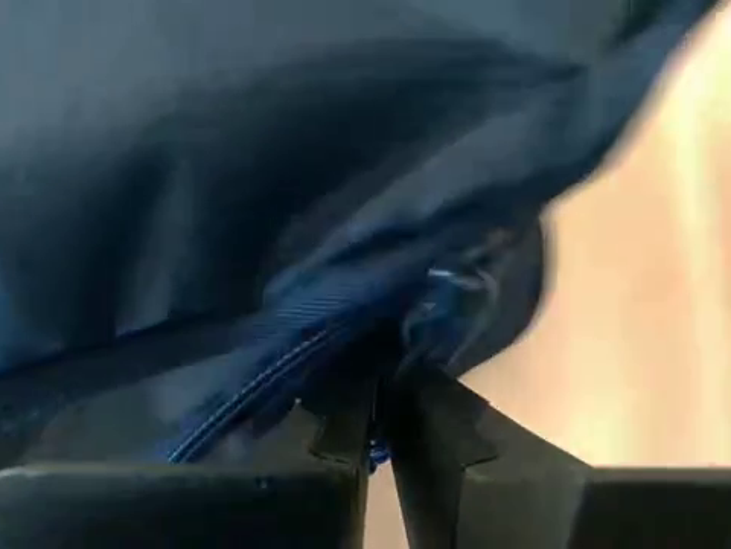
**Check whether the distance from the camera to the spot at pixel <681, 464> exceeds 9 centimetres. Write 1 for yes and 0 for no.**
1

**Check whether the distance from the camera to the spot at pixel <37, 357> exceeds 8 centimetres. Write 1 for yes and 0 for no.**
1

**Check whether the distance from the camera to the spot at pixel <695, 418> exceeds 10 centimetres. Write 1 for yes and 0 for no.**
1

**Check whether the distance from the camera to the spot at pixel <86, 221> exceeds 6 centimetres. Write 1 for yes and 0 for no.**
1

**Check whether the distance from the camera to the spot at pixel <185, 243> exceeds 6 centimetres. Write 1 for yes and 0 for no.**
1

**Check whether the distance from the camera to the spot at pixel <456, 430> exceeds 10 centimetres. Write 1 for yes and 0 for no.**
0

